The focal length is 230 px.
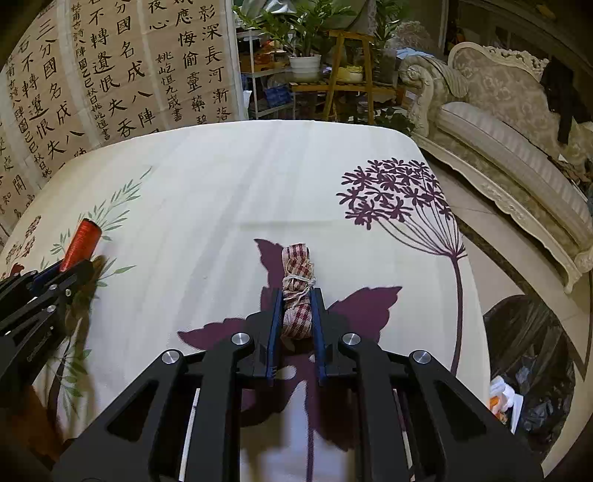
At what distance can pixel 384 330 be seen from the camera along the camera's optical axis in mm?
113

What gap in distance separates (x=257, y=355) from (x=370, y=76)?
1.176 m

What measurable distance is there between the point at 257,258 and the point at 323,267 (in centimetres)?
4.3

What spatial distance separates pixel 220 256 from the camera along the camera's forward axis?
14.8 cm

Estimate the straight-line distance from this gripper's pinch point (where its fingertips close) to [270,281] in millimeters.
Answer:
21

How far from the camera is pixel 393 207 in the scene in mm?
171

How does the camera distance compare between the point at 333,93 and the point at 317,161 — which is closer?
the point at 317,161

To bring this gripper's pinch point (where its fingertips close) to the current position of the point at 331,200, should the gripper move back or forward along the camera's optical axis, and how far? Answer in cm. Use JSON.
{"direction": "forward", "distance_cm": 4.9}

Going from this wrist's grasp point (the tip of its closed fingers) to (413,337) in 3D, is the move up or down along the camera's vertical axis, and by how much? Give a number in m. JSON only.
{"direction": "down", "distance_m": 0.019}

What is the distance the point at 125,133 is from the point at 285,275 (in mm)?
912

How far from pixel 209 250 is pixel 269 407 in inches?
4.25

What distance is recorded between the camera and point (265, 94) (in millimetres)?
1113

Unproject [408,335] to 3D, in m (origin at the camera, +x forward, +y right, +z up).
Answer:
(0.109, 0.062, -0.054)

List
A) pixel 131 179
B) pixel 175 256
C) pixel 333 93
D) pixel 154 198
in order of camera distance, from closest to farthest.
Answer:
1. pixel 175 256
2. pixel 154 198
3. pixel 131 179
4. pixel 333 93

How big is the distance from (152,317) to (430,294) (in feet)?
0.580

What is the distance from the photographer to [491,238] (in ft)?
3.018

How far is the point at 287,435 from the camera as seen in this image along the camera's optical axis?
8.1 cm

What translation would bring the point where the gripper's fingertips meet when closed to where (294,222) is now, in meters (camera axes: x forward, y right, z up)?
(0.036, -0.003, 0.049)

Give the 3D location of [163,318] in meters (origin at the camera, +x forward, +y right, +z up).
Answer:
(0.119, -0.083, -0.049)

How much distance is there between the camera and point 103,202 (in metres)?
0.197

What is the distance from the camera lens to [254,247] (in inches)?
6.00

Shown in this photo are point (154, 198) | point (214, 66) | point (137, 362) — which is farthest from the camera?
point (214, 66)

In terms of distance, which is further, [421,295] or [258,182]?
[258,182]

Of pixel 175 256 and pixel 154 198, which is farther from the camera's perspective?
pixel 154 198

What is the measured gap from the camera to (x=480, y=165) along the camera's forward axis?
968 mm

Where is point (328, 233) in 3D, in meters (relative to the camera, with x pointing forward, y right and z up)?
(0.157, 0.022, 0.005)

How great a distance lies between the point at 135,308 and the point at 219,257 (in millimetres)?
72
